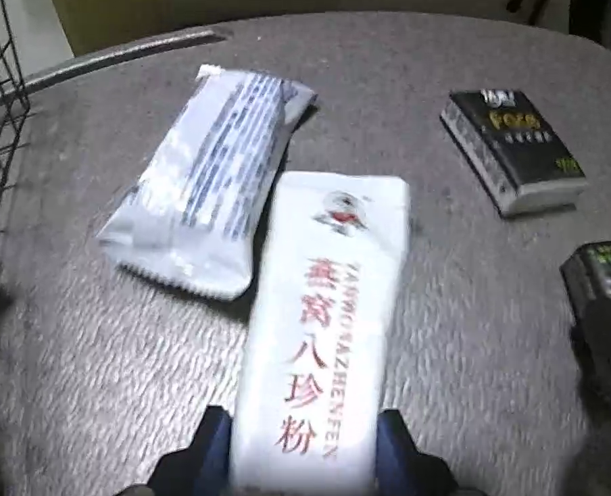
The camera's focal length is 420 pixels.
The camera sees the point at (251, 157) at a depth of 0.151 meters.
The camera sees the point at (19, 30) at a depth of 0.600 meters.
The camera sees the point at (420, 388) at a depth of 0.135 meters.
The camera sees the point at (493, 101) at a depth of 0.186 meters.
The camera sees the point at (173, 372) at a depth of 0.136 meters.
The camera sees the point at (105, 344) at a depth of 0.140 meters.
